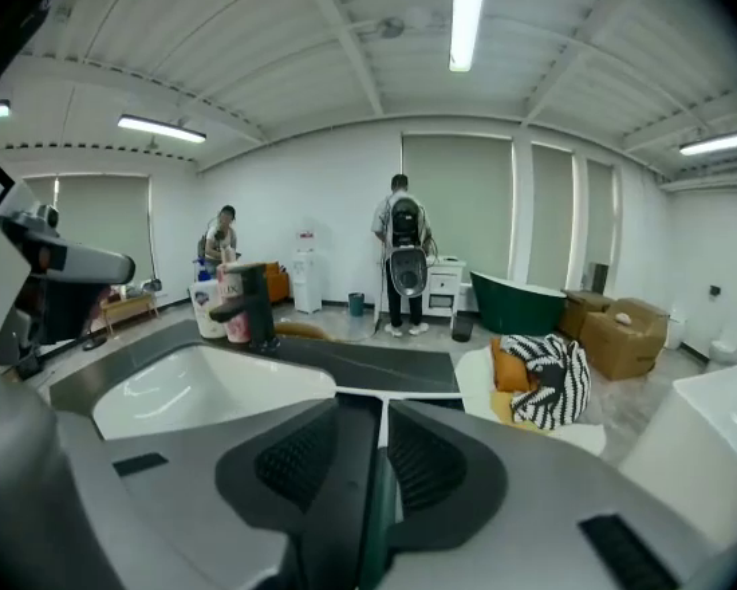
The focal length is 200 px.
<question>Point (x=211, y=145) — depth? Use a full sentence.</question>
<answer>The range from the camera to point (x=211, y=145) is 2.55 meters.</answer>
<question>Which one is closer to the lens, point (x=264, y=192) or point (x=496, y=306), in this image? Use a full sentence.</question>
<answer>Checking point (x=264, y=192) against point (x=496, y=306), the one with less depth is point (x=496, y=306).</answer>
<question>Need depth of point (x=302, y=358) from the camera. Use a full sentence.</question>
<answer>From the lens, point (x=302, y=358) is about 0.36 meters away.</answer>
